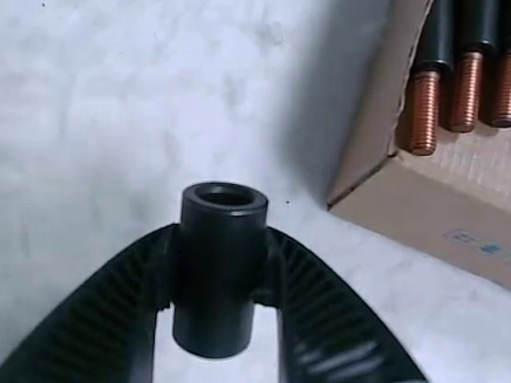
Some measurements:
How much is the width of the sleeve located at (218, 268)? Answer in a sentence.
From the image, the width of the sleeve located at (218, 268) is estimated at 21 mm.
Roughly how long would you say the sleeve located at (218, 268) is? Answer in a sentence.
From one end to the other, the sleeve located at (218, 268) is roughly 42 mm.
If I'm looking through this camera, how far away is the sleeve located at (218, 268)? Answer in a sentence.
The sleeve located at (218, 268) sits 118 mm from the camera.
